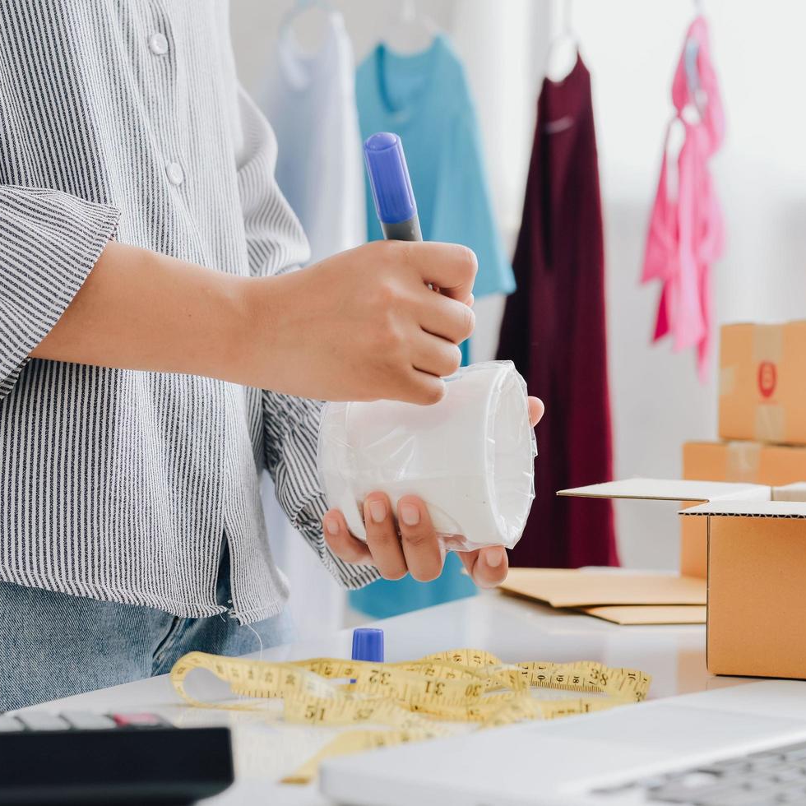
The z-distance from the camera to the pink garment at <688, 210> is 89 in.
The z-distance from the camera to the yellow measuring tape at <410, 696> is 41 in.
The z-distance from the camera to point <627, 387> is 99 in.
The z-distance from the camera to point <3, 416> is 45 in.
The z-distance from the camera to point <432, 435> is 42 in.
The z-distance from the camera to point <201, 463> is 49 in.
